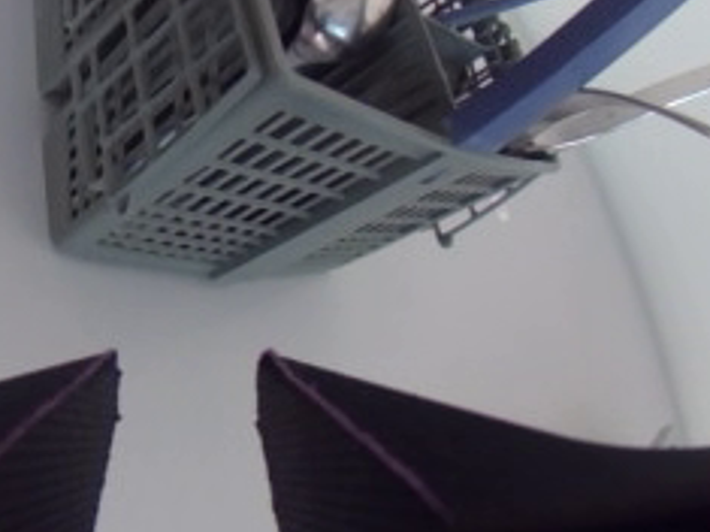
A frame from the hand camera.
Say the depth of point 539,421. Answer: Roughly 42.9 cm
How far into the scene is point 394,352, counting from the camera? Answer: Roughly 33.7 cm
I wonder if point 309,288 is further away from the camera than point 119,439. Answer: Yes
